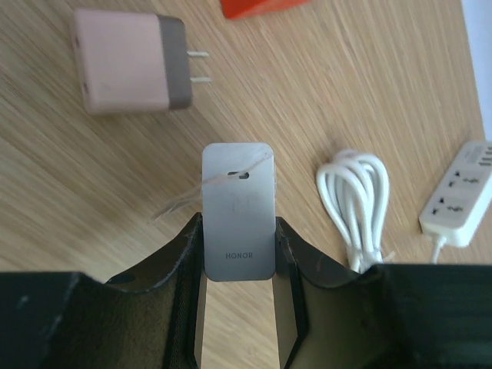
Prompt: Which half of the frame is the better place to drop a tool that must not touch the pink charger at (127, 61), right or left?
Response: Right.

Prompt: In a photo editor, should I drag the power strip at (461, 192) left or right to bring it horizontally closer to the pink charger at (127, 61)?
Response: Left.

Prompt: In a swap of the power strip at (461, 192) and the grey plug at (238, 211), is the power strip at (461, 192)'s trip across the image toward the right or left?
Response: Left.

